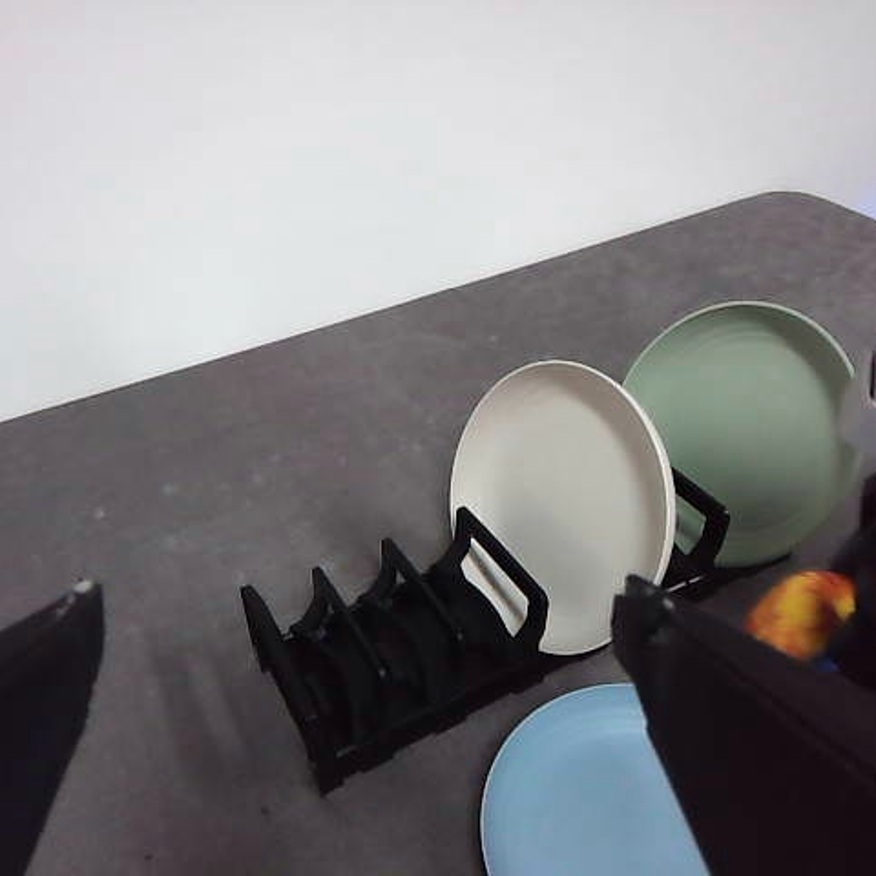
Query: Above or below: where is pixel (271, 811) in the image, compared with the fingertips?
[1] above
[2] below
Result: 2
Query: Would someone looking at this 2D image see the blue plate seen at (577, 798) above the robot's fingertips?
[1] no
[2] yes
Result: 1
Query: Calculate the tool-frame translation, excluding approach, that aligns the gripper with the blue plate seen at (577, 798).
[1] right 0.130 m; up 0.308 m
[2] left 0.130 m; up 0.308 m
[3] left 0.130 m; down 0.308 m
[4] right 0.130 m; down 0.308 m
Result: 4
